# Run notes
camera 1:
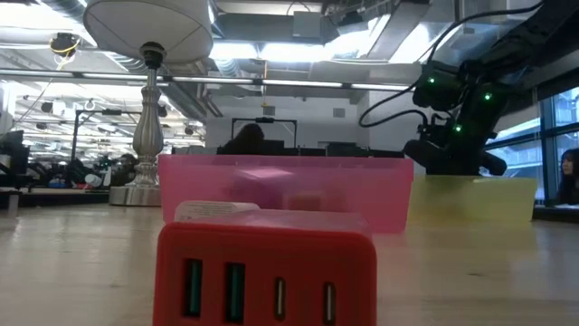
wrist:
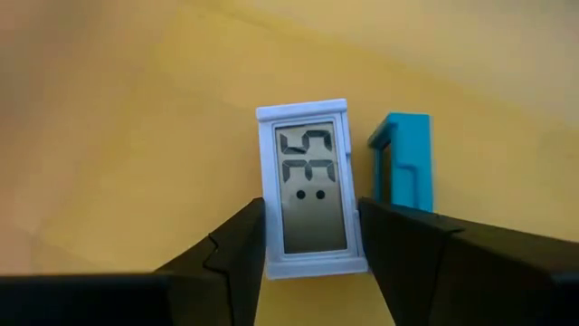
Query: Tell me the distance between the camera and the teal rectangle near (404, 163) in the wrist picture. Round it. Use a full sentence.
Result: Judging by eye, the teal rectangle near (404, 163) in the wrist picture is 0.10 metres from the camera.
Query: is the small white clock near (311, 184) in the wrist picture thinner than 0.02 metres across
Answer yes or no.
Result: no
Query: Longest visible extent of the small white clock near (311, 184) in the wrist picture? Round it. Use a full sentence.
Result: The overall length of the small white clock near (311, 184) in the wrist picture works out to 0.06 metres.
